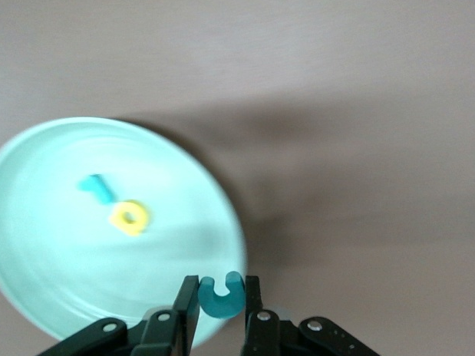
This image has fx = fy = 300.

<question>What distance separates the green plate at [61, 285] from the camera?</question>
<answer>24.9 centimetres.</answer>
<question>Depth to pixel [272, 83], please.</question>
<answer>19.6 centimetres.</answer>
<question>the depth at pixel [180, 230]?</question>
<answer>22.6 centimetres.</answer>
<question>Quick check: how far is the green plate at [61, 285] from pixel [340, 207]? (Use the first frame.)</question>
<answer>23.7 centimetres.</answer>
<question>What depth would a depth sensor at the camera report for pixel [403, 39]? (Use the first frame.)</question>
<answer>18.1 centimetres.</answer>
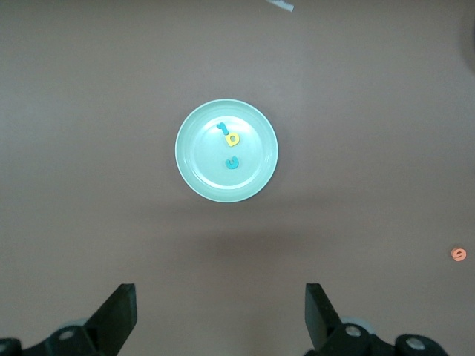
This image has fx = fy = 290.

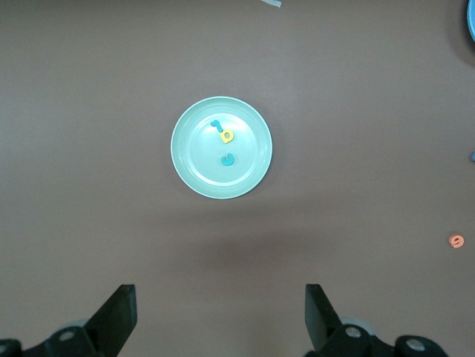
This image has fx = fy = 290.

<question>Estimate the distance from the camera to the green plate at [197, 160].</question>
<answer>58.0 centimetres.</answer>
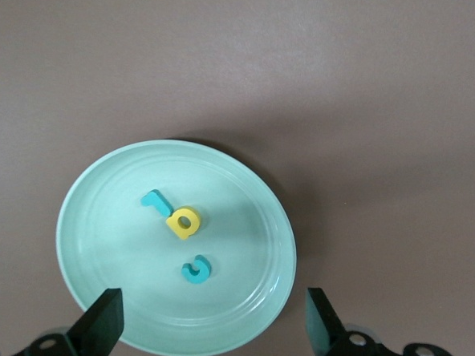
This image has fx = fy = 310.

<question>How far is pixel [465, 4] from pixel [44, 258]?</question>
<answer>39.8 centimetres.</answer>
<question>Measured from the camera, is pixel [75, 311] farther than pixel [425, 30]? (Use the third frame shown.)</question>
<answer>Yes.</answer>
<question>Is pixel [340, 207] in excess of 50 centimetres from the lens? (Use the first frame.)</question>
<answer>No.</answer>
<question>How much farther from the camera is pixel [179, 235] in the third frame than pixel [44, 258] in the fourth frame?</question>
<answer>32.2 centimetres.</answer>
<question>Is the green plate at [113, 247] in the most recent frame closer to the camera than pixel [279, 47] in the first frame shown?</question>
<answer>No.</answer>
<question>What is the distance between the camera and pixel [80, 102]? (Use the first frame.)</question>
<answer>21.2 centimetres.</answer>
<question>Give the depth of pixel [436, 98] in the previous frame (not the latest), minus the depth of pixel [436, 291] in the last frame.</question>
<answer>28.1 centimetres.</answer>
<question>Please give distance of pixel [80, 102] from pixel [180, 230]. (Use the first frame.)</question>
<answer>11.7 centimetres.</answer>
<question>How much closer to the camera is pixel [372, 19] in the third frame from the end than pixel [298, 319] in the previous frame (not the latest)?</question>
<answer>9.0 centimetres.</answer>
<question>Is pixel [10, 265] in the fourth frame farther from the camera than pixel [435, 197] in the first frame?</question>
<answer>Yes.</answer>
